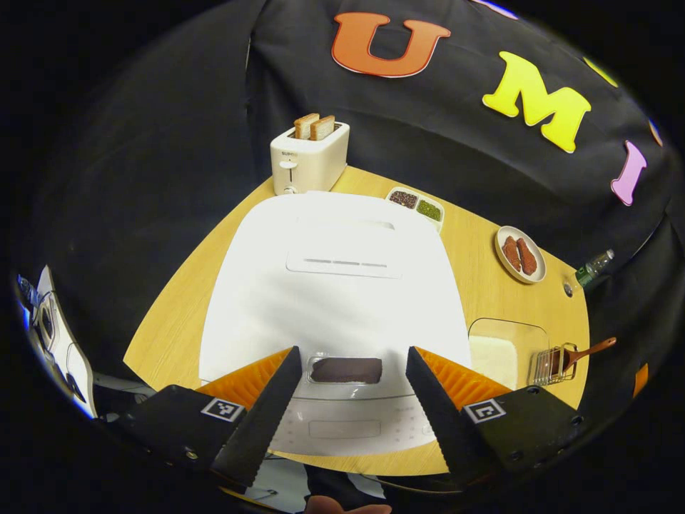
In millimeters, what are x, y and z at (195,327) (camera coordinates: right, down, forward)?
(-250, 131, 309)

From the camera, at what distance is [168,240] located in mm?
627

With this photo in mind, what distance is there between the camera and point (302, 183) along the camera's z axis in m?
0.444

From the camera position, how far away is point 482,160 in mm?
525

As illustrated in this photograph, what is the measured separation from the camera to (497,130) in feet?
1.410

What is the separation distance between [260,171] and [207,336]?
2.656 ft

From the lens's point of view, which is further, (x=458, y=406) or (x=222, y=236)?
(x=222, y=236)

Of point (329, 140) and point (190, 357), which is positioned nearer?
point (190, 357)

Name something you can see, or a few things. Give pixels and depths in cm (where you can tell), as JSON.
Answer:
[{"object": "cooker", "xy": [336, 285], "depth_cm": 19.9}, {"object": "faint bar", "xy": [343, 429]}]

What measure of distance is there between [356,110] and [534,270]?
695 mm

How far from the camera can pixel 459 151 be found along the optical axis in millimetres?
531

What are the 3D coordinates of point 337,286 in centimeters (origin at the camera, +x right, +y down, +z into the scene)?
(-0.4, 3.0, 19.9)

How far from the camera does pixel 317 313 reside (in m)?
0.181

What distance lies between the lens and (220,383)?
9.3 cm

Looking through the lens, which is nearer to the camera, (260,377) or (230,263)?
(260,377)

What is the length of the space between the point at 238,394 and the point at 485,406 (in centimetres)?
11.5

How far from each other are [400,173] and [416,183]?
6.2 centimetres

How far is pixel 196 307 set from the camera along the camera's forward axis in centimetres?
32.9
